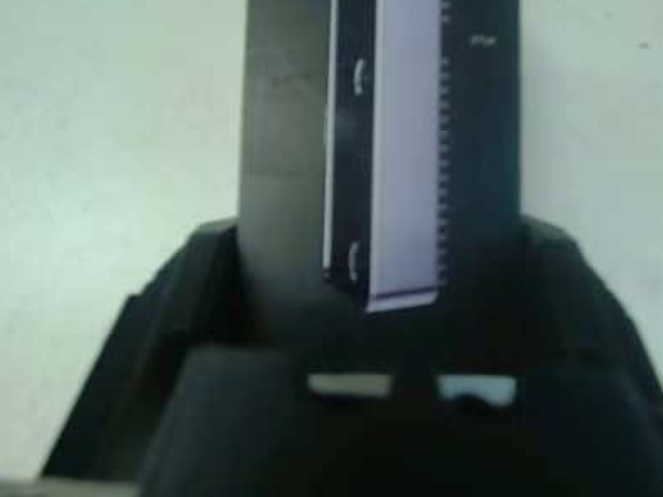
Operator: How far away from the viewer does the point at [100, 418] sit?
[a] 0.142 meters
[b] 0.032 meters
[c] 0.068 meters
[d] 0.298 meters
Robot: [c]
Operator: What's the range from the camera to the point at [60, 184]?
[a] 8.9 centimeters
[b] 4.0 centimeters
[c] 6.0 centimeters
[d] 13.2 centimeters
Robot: [d]
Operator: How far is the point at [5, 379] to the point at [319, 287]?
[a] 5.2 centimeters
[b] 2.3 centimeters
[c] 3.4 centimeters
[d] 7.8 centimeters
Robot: [d]
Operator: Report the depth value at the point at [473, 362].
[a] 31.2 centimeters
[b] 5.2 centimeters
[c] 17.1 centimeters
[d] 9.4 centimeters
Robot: [d]
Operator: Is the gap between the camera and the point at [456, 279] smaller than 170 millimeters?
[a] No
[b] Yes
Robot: [b]
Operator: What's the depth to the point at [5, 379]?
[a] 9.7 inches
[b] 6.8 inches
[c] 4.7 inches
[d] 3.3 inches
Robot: [c]
